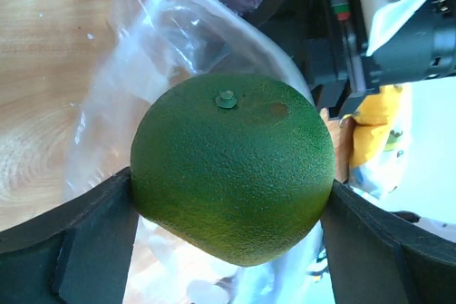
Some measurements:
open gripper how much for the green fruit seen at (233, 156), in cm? around 6.7 centimetres
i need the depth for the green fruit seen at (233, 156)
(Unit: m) around 0.107 metres
